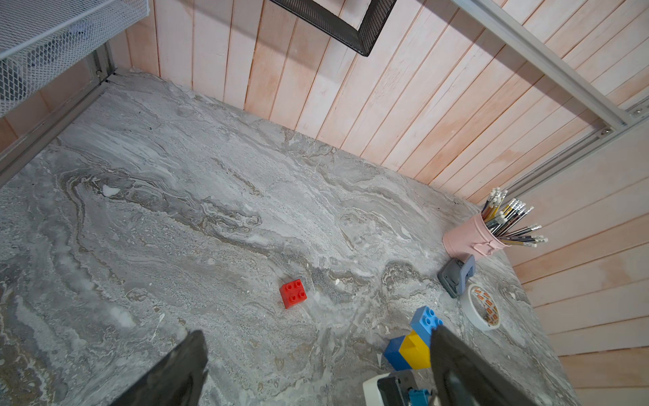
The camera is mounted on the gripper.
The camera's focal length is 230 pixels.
Q1. Before I do anything, I need to know how wide the grey hole punch @ (454, 276) is. Report lengths in cm.
A1. 6.1 cm wide.

Q2. Estimate the actual length of the grey hole punch @ (454, 276). Report lengths in cm.
A2. around 10.1 cm

Q3. How far do you reckon the grey hole punch @ (454, 276) is from the tape roll @ (483, 317), in cm?
A3. Straight line: 10.4 cm.

